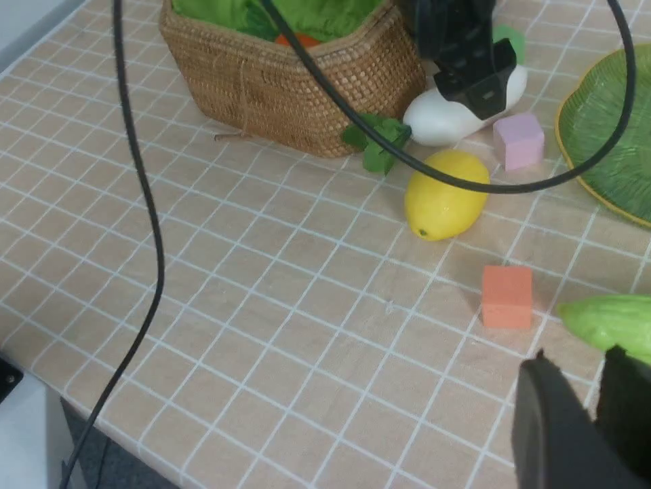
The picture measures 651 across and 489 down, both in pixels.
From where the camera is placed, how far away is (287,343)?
1.696 feet

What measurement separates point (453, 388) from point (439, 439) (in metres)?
0.040

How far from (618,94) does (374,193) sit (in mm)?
246

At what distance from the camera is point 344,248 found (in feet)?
1.848

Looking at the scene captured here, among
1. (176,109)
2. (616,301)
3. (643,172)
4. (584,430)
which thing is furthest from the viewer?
(176,109)

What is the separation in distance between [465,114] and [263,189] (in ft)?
0.702

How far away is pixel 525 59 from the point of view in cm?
66.4

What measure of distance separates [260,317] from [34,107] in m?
0.519

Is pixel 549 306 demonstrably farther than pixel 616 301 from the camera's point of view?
Yes

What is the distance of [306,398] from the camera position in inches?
19.01

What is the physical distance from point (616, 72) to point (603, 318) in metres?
0.277

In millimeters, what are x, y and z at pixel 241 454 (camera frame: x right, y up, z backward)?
(-64, -160, -469)

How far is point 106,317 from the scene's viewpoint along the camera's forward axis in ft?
1.921

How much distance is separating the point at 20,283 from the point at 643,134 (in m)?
0.626

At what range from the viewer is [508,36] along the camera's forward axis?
0.636 metres

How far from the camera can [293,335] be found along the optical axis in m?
0.521

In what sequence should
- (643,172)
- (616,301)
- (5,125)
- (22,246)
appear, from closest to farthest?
(616,301), (643,172), (22,246), (5,125)

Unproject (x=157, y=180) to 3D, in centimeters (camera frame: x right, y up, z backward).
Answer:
(-18.5, 7.0, -68.6)

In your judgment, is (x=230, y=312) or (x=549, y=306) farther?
(x=230, y=312)

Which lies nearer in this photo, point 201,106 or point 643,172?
point 643,172

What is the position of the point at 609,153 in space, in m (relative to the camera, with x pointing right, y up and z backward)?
(0.258, 0.082, -0.556)

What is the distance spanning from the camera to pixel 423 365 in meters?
0.475

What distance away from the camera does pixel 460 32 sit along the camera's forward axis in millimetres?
416
